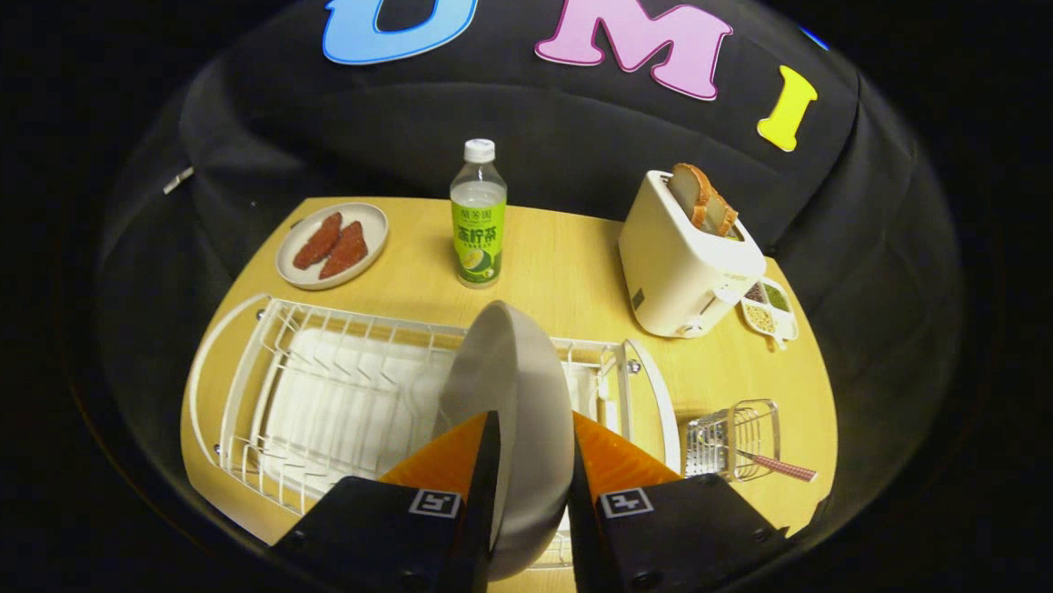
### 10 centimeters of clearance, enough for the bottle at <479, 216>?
yep

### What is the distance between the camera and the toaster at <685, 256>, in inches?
11.0 inches

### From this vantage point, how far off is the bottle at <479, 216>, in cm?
28.9 centimeters

